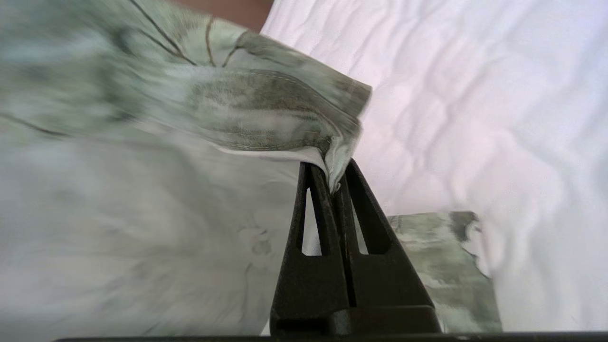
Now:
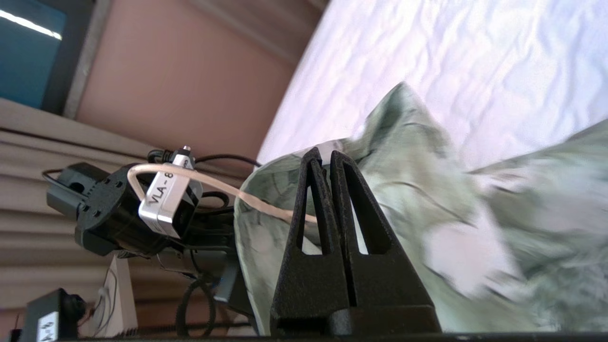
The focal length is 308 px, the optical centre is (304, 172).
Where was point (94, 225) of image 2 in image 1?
out of view
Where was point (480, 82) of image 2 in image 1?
[471, 39]
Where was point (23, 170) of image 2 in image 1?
out of view
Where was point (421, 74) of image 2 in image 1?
[390, 25]
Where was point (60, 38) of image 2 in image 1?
out of view
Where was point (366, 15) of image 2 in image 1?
out of view
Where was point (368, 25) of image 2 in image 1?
out of view
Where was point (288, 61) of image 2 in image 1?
hidden
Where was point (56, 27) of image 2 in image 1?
out of view
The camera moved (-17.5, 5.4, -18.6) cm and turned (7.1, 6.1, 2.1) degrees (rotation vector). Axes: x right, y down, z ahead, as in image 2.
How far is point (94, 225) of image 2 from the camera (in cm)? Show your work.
Same point in image 1: out of view, so can't triangulate
Depth by eye ≈ 23.4 cm
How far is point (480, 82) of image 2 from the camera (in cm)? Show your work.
Same point in image 1: (471, 39)
Lens distortion: small
Corrected for the turn = (471, 39) rotated by (-7.1, -6.1, -2.1) degrees = (421, 82)
Parallax in x = 421 - 480 = -59 px
Pixels from centre = 421 - 304 = 117 px
Depth = (focal length * move right - pixels from centre * move ahead) / parallax = (308 * (-17.5) - 117 * (-18.6)) / (-59) = (-5390 - (-2176.2)) / (-59) = -3213.8 / (-59) = 54.5 cm
